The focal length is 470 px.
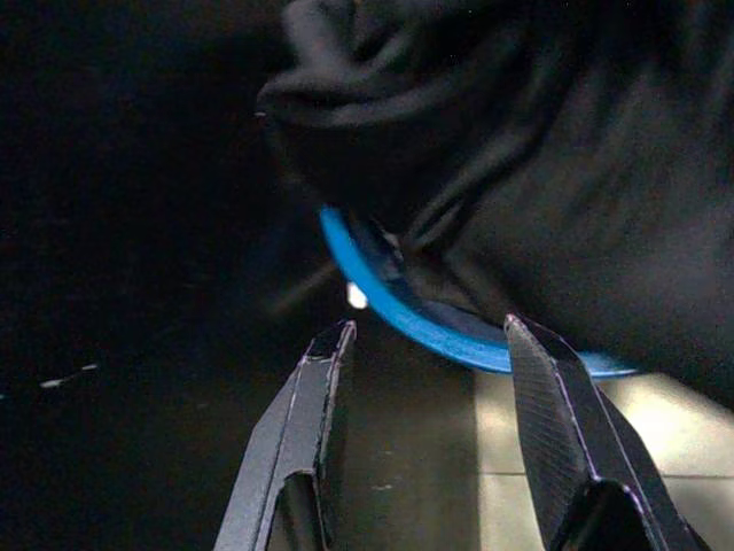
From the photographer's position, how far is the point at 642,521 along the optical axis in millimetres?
63

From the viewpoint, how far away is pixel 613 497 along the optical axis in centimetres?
6.6

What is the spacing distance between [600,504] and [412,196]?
189mm

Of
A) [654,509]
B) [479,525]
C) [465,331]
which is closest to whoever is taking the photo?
[654,509]

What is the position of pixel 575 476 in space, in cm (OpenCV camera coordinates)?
(3.0, 3.0, 6.9)

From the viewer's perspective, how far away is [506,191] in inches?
8.34

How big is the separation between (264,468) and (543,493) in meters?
0.049

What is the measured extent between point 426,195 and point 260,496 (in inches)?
7.50

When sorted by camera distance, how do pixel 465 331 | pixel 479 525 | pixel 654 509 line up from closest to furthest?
1. pixel 654 509
2. pixel 465 331
3. pixel 479 525

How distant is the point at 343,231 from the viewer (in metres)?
0.295

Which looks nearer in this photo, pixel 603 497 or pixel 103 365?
pixel 603 497

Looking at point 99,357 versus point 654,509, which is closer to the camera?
point 654,509

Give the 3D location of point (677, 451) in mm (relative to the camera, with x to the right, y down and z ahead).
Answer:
(403, 234, 612)

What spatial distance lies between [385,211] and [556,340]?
16.9 cm

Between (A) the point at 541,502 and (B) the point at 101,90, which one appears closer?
(A) the point at 541,502

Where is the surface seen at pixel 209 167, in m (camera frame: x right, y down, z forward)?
(-0.084, -0.056, 0.240)

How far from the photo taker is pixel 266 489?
0.217 feet

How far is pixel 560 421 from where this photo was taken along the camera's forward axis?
0.077 meters

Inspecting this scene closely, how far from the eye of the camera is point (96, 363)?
0.170 meters

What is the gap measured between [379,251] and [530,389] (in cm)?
21.4

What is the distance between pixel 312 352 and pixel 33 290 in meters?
0.116

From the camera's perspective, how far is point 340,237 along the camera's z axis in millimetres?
295

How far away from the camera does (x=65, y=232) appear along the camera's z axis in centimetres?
16.6
